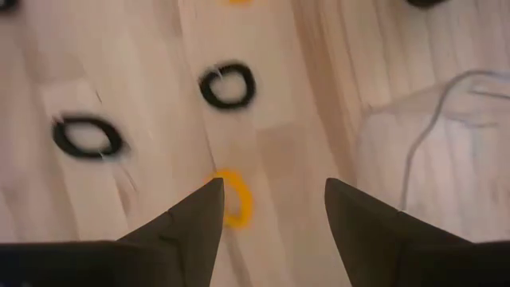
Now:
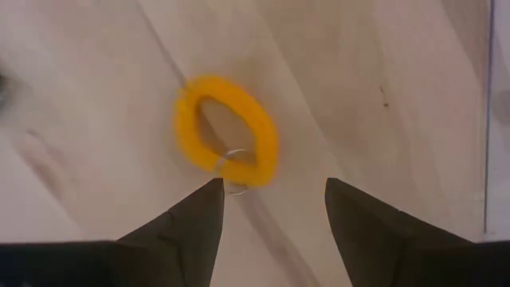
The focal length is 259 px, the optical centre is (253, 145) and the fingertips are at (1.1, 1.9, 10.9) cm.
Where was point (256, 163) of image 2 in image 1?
[239, 216]
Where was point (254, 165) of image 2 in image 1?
[238, 217]
